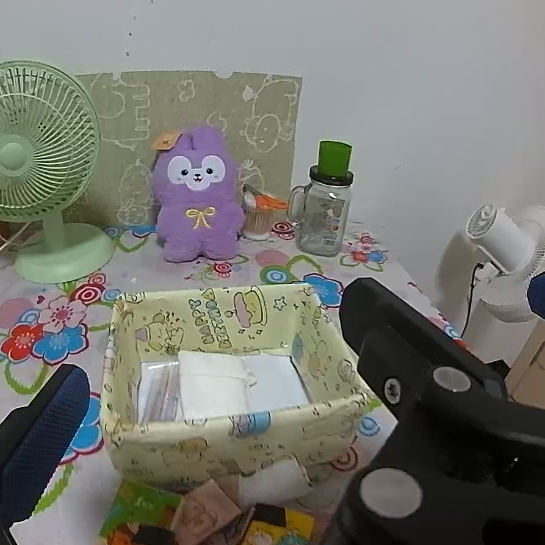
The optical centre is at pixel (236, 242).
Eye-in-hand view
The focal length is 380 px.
Can you work out the 3D position of the purple plush relative to the camera? Please use x right, y up, z backward and give the numbers in mm. Answer: (-76, 119, -566)
Output the position of the green desk fan relative to the camera: x, y, z in mm, axes x right, y up, z backward. Answer: (-258, 135, -365)
Determine the vector, in mm, from the camera's origin to the green lid, with components along x right, y up, z backward. Answer: (142, 162, -549)
